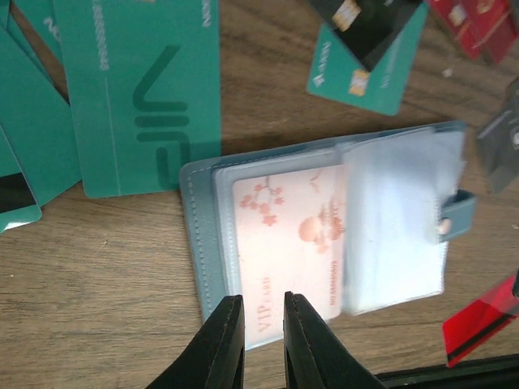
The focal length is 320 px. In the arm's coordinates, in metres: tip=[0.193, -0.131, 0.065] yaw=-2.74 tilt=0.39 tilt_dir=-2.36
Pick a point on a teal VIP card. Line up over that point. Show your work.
Teal VIP card: at (141, 60)
Where the gripper would land: (226, 248)
Offset right in the image ≈ -0.026 m
Offset up in the image ≈ 0.075 m
Image right, in the arm's axes = (cos(yaw), sin(yaw)) = (cos(-2.74), sin(-2.74)) = (-0.920, -0.391)
Image up, in the arm's axes = (-sin(yaw), cos(yaw)) = (0.391, -0.920)
Move = offset right · image right + offset up · image up = -0.026 · (-0.920, -0.391) + 0.075 · (0.391, -0.920) = (0.053, -0.059) m
Target = tip + move = (0.193, -0.131) + (0.053, -0.059) = (0.246, -0.190) m
Distance to move = √(0.053² + (-0.059)²) = 0.079 m
Already lined up (within 0.02 m)? 0.079 ≥ 0.02, so no
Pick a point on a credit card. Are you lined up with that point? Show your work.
Credit card: at (35, 113)
Where the gripper would land: (226, 248)
Offset right in the image ≈ -0.062 m
Offset up in the image ≈ 0.058 m
Image right, in the arm's axes = (cos(yaw), sin(yaw)) = (cos(-2.74), sin(-2.74)) = (-0.920, -0.391)
Image up, in the arm's axes = (-sin(yaw), cos(yaw)) = (0.391, -0.920)
Move = offset right · image right + offset up · image up = -0.062 · (-0.920, -0.391) + 0.058 · (0.391, -0.920) = (0.080, -0.029) m
Target = tip + move = (0.193, -0.131) + (0.080, -0.029) = (0.273, -0.160) m
Distance to move = √(0.080² + (-0.029)²) = 0.085 m
Lined up (within 0.02 m)? 0.085 ≥ 0.02, so no
